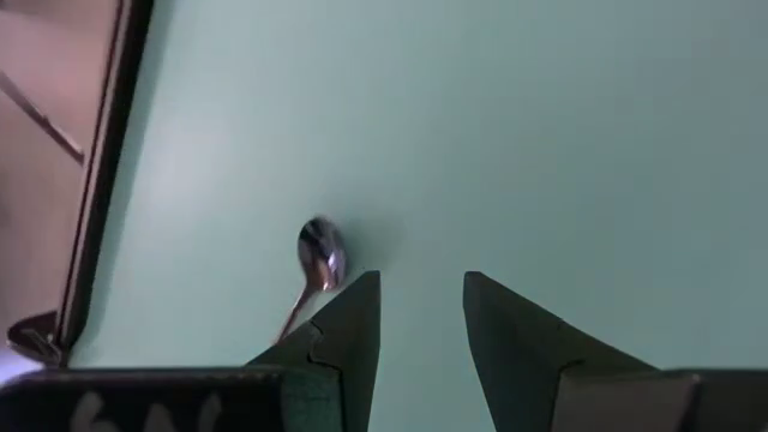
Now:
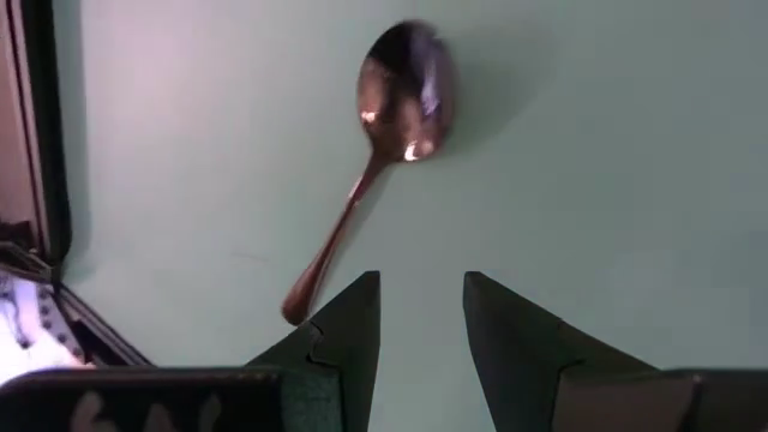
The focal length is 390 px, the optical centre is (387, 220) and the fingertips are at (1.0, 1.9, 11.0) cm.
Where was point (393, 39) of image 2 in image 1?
[310, 228]
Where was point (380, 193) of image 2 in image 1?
[310, 308]
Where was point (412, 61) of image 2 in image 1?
[321, 242]
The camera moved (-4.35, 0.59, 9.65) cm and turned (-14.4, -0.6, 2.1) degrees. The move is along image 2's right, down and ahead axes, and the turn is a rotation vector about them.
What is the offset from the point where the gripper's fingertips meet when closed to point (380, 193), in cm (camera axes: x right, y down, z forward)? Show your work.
In image 1: (310, 308)
Lens distortion: small
Corrected for the turn = (310, 308) rotated by (14.4, 0.6, -2.1) degrees = (318, 211)
Parallax in x = 318 - 380 = -62 px
Pixels from centre = 318 - 387 = -69 px
Depth = (focal length * move right - pixels from centre * move ahead) / parallax = (390 * (-4.35) - (-69) * 9.65) / (-62) = (-1696.5 - (-665.85)) / (-62) = -1030.65 / (-62) = 16.6 cm
Right of the camera = (x - centre x) * depth / focal length = (380 - 387) * 16.6 / 390 = -0.3 cm
Down from the camera = (y - centre y) * depth / focal length = (193 - 220) * 16.6 / 390 = -1.1 cm
Offset = (right, down, depth) - fingertips = (-0.3, -1.1, 16.6) - (1.0, 1.9, 11.0) = (-1.3, -3.0, 5.6) cm
Between the fingers? no
